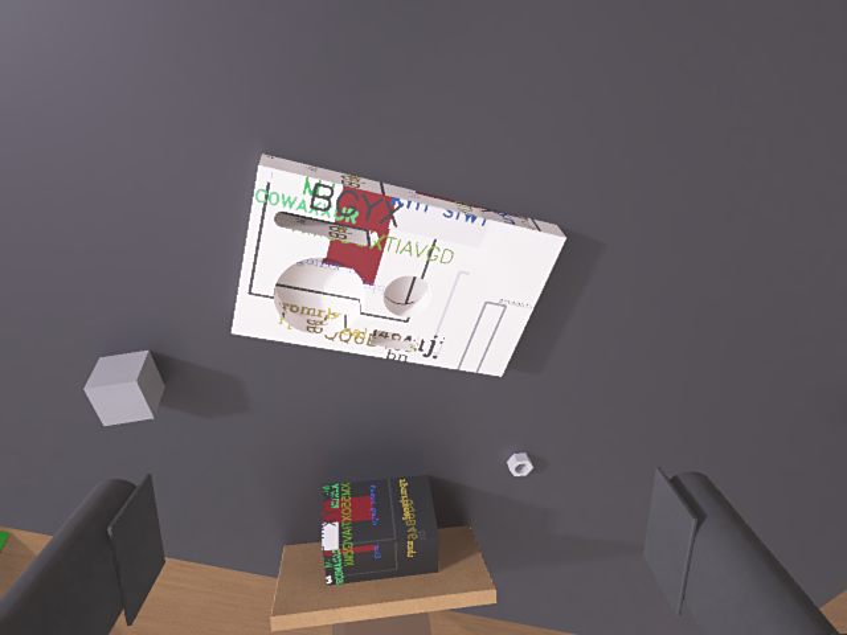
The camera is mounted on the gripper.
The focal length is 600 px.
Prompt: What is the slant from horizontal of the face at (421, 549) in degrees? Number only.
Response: 0

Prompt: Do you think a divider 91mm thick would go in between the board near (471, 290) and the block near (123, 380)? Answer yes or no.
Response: No

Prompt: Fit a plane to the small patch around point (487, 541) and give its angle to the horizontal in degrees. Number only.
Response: 0

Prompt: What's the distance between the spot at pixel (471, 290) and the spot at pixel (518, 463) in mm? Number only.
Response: 135

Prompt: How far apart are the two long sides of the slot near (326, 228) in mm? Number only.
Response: 8

